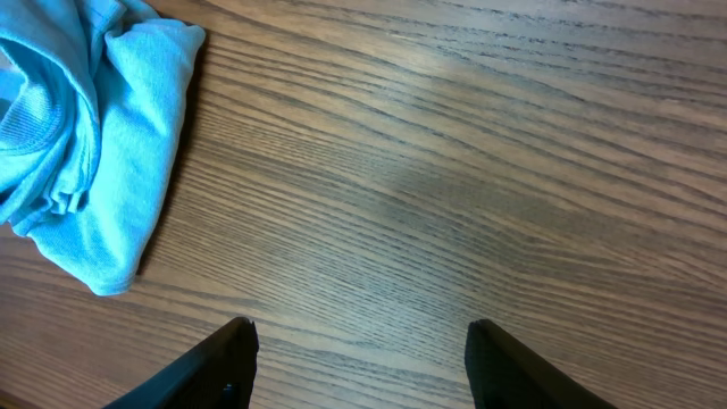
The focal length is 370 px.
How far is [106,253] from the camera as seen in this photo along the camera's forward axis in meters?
0.21

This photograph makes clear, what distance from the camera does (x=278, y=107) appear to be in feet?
0.63

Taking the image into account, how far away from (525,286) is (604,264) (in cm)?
3.7

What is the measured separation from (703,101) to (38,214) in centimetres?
33.3

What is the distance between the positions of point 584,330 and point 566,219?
0.195 feet

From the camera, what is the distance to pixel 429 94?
172 millimetres

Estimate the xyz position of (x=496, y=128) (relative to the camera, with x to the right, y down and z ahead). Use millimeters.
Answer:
(63, -34, 169)

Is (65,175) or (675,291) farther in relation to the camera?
(65,175)

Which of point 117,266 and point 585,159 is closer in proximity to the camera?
point 585,159

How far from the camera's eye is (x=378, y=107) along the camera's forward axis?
179mm

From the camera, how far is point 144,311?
0.25m

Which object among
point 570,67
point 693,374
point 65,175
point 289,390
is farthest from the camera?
point 289,390

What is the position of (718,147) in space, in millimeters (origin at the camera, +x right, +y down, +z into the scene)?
(147, -23, 150)

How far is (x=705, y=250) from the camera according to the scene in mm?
161

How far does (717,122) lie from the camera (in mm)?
148

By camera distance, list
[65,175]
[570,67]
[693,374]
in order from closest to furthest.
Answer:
[570,67]
[693,374]
[65,175]

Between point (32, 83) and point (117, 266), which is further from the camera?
point (117, 266)

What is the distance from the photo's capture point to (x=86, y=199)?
0.21 m

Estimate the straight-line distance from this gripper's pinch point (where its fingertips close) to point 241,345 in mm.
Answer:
29

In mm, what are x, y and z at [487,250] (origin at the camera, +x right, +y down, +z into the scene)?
(64, 24, 185)

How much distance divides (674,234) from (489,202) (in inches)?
3.17

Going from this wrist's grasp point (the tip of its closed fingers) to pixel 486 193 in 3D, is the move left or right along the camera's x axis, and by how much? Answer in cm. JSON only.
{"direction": "right", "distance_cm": 6.1}

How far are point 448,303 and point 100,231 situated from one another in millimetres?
202

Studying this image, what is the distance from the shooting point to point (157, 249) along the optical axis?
0.776ft

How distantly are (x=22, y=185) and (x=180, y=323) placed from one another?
12.1 centimetres

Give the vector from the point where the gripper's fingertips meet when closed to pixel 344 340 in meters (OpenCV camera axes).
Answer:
(-0.009, 0.047, 0.125)

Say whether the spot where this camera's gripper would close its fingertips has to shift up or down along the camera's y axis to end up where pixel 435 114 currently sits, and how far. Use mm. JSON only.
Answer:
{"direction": "up", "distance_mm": 77}
